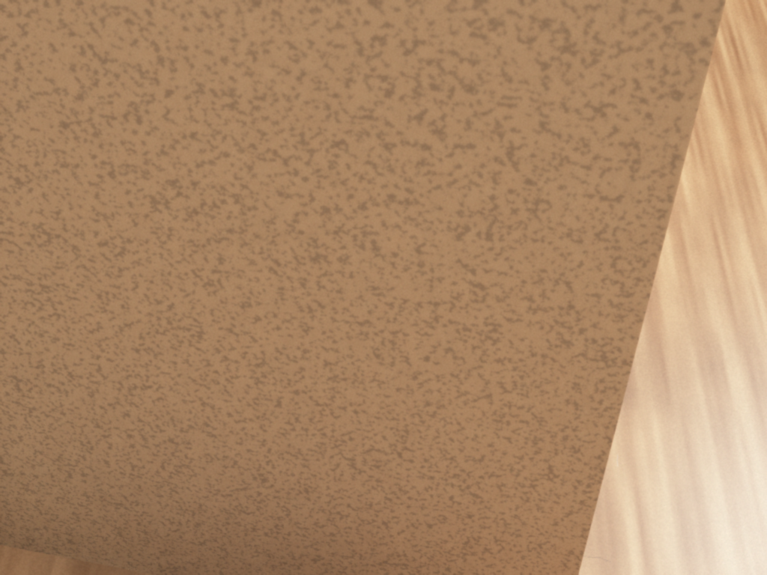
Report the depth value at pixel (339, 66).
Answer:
Approximately 17.0 cm.
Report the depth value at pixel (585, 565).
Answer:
Approximately 32.5 cm.
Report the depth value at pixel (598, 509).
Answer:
Approximately 33.7 cm.
